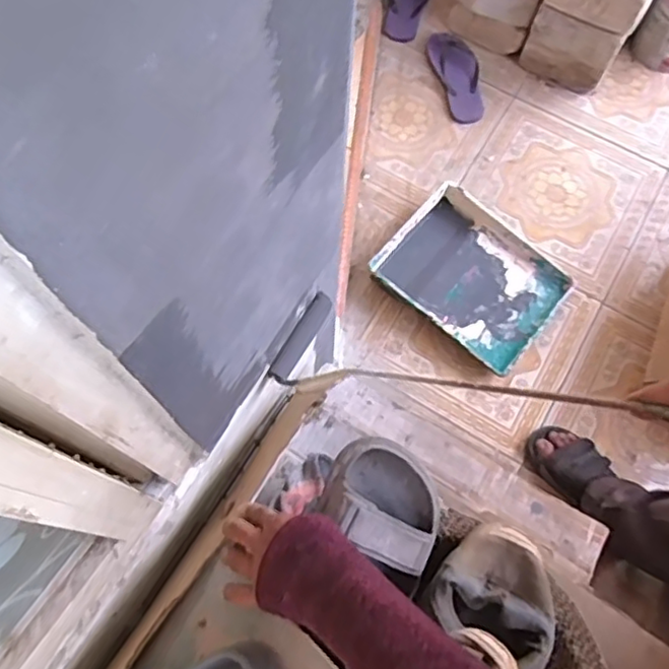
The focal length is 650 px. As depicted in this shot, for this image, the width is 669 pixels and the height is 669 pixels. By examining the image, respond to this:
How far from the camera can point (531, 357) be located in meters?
1.325

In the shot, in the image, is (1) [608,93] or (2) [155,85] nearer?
(2) [155,85]

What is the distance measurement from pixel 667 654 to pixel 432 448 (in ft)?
1.040

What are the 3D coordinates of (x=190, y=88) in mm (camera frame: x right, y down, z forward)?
(-62, -106, 275)

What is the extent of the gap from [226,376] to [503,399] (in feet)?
2.738

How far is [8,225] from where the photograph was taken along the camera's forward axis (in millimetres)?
222

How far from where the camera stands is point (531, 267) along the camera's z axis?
137.5 cm

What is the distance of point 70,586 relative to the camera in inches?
20.64

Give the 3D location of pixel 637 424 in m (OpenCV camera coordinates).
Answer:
(0.593, 0.176, 1.270)

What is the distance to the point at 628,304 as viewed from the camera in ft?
4.555

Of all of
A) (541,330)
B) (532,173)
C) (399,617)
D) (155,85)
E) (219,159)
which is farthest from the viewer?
(532,173)

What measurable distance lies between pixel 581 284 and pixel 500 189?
0.947ft

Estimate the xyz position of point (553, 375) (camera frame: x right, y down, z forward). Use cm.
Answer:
(44.8, 8.2, 132.2)

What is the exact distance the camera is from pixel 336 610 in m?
0.455

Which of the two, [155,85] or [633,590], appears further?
[633,590]

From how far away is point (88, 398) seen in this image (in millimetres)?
368

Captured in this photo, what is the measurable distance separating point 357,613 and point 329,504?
0.174 m

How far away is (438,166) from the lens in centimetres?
149.5

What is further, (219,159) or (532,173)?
(532,173)

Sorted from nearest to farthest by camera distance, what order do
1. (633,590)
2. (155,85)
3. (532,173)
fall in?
(155,85) → (633,590) → (532,173)

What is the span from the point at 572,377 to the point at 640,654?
0.711m

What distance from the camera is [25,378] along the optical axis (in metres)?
0.300

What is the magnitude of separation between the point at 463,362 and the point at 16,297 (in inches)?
44.12
